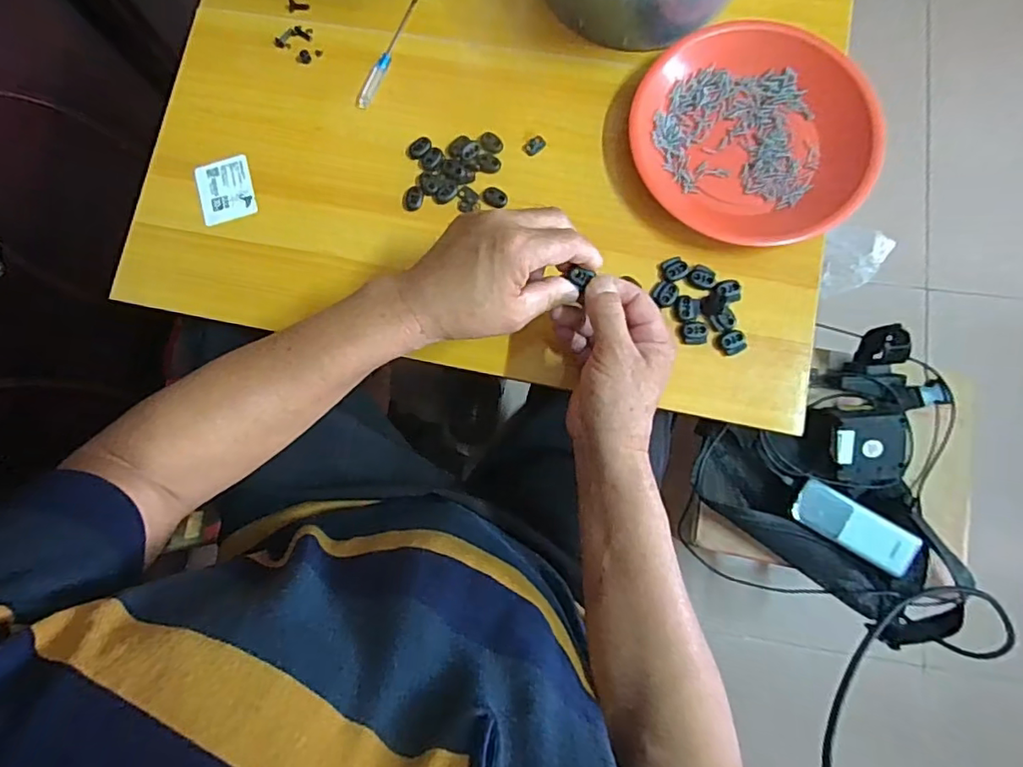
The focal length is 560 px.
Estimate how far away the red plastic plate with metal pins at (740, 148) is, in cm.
46.6
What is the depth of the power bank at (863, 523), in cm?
63.1
